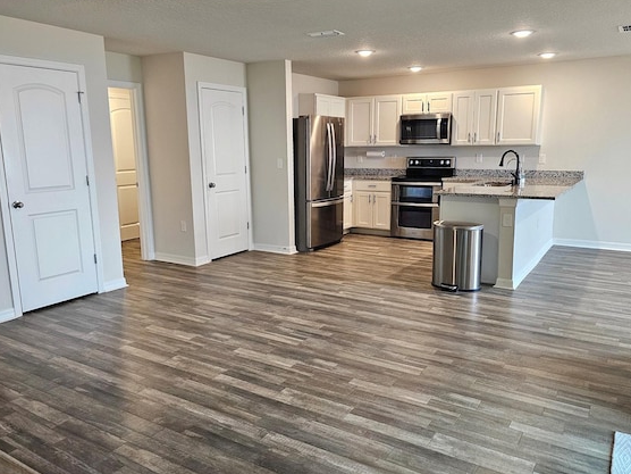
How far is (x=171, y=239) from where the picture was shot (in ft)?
20.3

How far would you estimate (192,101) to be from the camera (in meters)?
5.76

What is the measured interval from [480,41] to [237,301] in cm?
357

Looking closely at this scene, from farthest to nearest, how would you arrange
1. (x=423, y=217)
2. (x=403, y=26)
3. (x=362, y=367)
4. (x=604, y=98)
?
1. (x=423, y=217)
2. (x=604, y=98)
3. (x=403, y=26)
4. (x=362, y=367)

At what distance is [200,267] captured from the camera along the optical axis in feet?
19.4

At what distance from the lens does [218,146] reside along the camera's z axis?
6.18 meters

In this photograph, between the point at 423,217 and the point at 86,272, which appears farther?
the point at 423,217

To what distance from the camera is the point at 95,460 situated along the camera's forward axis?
2.30m

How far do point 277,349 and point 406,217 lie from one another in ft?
14.5

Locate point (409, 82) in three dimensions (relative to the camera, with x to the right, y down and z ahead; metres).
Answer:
(1.45, -2.39, 7.60)

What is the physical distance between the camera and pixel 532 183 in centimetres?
608

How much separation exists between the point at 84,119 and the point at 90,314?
180 cm

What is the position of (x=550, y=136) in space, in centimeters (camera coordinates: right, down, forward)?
(319, -135, 660)

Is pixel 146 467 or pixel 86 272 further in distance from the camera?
pixel 86 272

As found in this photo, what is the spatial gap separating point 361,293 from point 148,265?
283cm

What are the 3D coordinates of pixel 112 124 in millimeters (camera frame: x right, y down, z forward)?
(-2944, -1633, 7166)

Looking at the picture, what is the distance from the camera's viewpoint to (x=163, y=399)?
2.84 meters

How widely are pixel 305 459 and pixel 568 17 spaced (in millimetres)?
3985

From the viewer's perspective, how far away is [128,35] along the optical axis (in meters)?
4.67

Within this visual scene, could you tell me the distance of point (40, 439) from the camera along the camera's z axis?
2.48 meters

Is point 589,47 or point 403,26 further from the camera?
point 589,47

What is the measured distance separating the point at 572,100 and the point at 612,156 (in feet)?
2.89

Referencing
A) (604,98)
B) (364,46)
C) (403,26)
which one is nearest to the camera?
(403,26)
